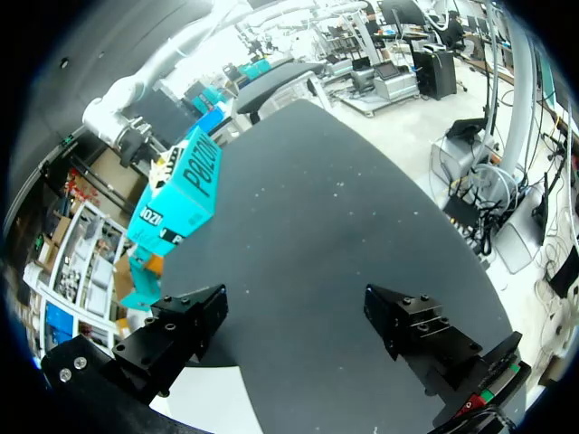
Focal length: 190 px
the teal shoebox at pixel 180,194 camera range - 39.6 centimetres
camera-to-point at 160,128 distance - 128.6 centimetres
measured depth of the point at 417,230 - 22.2 centimetres
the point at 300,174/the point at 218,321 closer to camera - The point at 218,321
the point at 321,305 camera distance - 23.5 centimetres
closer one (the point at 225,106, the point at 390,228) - The point at 390,228
